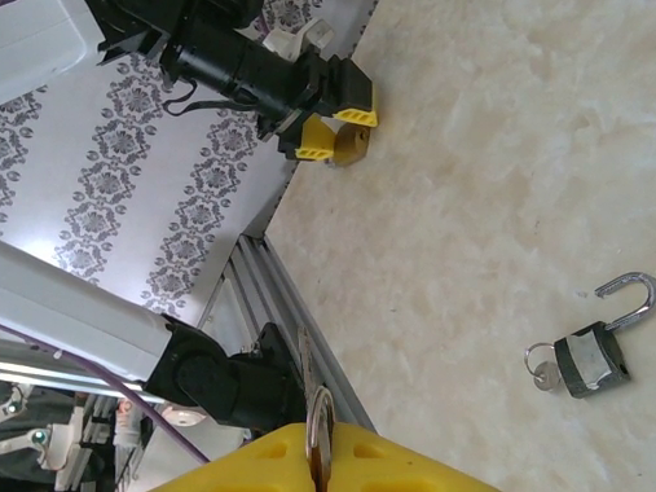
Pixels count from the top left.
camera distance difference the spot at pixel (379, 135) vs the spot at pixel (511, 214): 0.172 m
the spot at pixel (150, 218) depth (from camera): 0.711 m
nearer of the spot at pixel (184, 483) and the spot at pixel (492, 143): the spot at pixel (184, 483)
